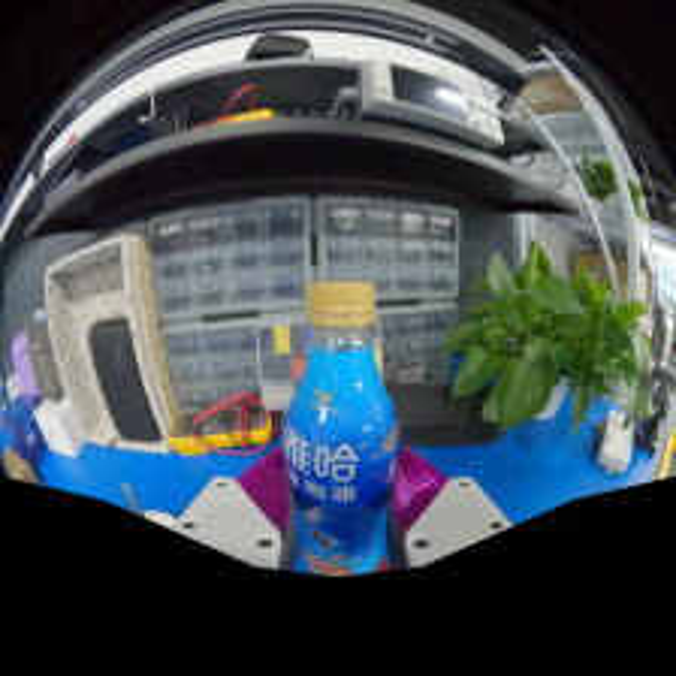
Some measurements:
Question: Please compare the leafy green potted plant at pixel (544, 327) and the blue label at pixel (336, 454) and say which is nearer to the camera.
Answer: the blue label

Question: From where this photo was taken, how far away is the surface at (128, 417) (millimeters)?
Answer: 316 mm

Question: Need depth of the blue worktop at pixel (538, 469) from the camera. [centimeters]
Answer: 27.3 cm

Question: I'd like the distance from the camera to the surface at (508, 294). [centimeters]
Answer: 33.1 cm

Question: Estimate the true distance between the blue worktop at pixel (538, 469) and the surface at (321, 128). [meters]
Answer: 0.551 m

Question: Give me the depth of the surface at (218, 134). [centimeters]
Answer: 20.3 cm

